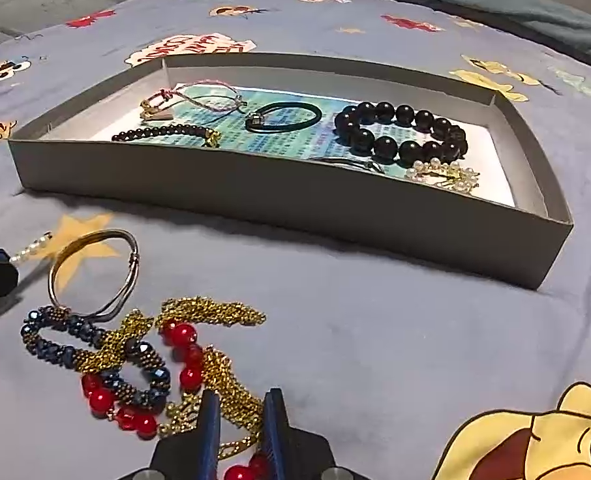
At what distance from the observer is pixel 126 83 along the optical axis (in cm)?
29.9

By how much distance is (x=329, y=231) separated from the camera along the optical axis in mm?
170

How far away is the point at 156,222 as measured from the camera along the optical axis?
182 mm

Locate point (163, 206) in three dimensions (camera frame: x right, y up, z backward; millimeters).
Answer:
(-64, 18, -189)

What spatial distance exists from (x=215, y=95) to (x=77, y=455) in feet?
0.945

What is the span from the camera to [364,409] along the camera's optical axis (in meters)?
0.118

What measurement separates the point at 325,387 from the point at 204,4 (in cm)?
86.8

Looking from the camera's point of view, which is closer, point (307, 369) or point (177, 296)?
point (307, 369)

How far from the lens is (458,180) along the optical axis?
217mm

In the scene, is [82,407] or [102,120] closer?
[82,407]

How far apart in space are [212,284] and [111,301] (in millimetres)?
45

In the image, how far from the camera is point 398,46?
0.515 meters

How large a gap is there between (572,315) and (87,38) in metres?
0.715

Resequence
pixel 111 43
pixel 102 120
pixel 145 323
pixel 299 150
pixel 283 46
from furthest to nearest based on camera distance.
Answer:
1. pixel 111 43
2. pixel 283 46
3. pixel 102 120
4. pixel 299 150
5. pixel 145 323

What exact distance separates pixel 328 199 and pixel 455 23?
91.7 centimetres

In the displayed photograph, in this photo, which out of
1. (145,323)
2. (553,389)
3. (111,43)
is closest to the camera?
(553,389)

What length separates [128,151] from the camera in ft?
0.561

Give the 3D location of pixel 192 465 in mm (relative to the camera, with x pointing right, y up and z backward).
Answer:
(-21, -48, -75)

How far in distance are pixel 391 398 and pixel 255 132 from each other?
0.194 metres

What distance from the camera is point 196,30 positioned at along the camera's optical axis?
0.549 meters

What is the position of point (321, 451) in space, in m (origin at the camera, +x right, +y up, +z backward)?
(0.007, -0.050, -0.086)

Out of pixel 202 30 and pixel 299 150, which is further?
pixel 202 30

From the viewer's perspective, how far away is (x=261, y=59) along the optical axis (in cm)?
31.8
